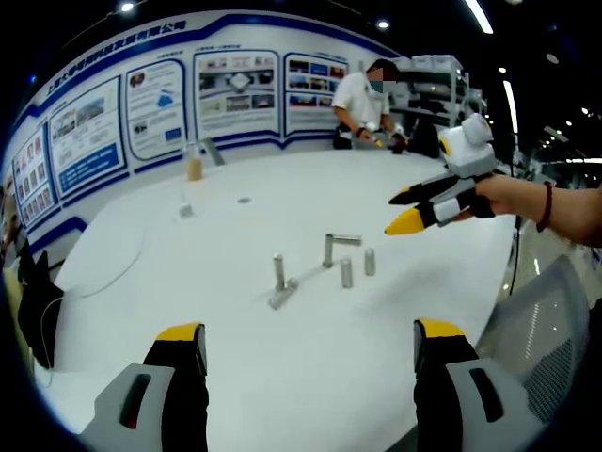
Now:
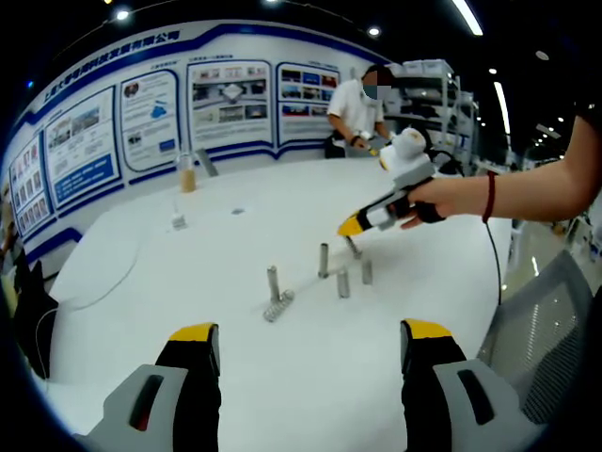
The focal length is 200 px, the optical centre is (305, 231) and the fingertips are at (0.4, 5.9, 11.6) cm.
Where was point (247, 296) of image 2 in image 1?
[253, 284]
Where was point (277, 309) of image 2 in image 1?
[282, 297]
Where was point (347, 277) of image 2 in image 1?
[351, 267]
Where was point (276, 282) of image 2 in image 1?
[281, 270]
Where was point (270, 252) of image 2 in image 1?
[275, 241]
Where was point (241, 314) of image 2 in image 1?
[244, 303]
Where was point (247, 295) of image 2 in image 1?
[253, 283]
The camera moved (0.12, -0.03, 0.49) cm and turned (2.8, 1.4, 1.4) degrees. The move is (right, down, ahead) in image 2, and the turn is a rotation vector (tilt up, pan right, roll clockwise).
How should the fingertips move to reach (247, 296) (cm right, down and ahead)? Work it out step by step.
In image 1: (253, 284)
Lens distortion: small
With the camera's turn undone = (253, 284) rotated by (-2.8, -1.4, -1.4) degrees = (248, 296)
Disparity in x = 248 - 247 = 1 px, too small to triangulate
Depth ≈ 27.2 cm
Right of the camera ≈ -8.4 cm
Down from the camera ≈ 9.5 cm
From the fingertips = (right, down, depth) - fingertips = (-8.4, 9.5, 27.2) - (0.4, 5.9, 11.6) = (-8.8, 3.6, 15.6) cm
Would the fingertips close on that exact spot? no
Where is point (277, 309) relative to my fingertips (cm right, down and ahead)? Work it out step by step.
In image 1: (282, 297)
Lens distortion: small
With the camera's turn undone = (282, 297) rotated by (-2.8, -1.4, -1.4) degrees = (278, 309)
Disparity in x = 278 - 277 = 1 px, too small to triangulate
Depth ≈ 24.9 cm
Right of the camera ≈ -3.7 cm
Down from the camera ≈ 10.3 cm
From the fingertips = (right, down, depth) - fingertips = (-3.7, 10.3, 24.9) - (0.4, 5.9, 11.6) = (-4.1, 4.4, 13.3) cm
Would the fingertips close on that exact spot? no
